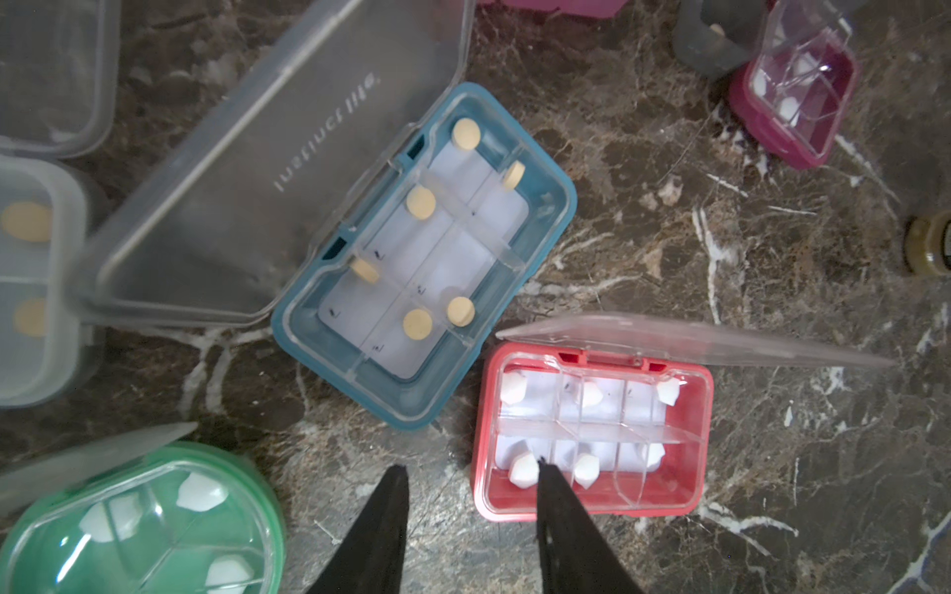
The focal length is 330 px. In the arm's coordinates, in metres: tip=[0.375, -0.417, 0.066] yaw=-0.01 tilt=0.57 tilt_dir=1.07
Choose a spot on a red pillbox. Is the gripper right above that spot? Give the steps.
Red pillbox: pixel (592, 437)
Going straight down, the gripper lands at: (437, 425)
Gap right in the picture ≈ 0.072 m
Gap up in the picture ≈ -0.009 m
Picture right, in the arm's axes = (cos(yaw), sin(yaw)) = (cos(-0.01), sin(-0.01)) = (1.000, -0.010)
Picture up, in the arm's axes = (-sin(yaw), cos(yaw)) = (0.010, 1.000)
Move = gap right × picture right + gap up × picture up = 0.072 × (1.000, -0.010) + (-0.009) × (0.010, 1.000) = (0.072, -0.010) m
Goal = tip + move = (0.375, -0.417) + (0.072, -0.010) = (0.447, -0.427) m
Distance to move = √(0.072² + (-0.010)²) = 0.073 m
Lined up (within 0.02 m)? 0.073 ≥ 0.02, so no
